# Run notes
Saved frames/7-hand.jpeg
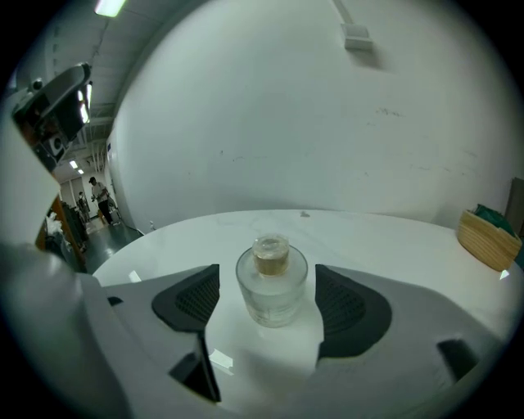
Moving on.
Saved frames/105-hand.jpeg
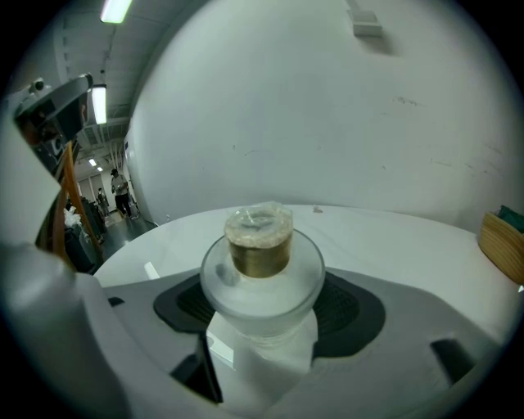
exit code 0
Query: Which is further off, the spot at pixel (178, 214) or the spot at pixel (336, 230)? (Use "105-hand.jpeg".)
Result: the spot at pixel (178, 214)
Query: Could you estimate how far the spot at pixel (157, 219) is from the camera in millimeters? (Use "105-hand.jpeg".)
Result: approximately 1737 mm
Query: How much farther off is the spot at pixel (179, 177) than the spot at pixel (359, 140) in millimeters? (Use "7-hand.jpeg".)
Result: approximately 365 mm
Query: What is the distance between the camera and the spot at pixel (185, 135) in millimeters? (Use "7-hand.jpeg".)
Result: approximately 521 mm
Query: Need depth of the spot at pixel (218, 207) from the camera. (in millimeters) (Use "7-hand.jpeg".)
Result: approximately 595 mm
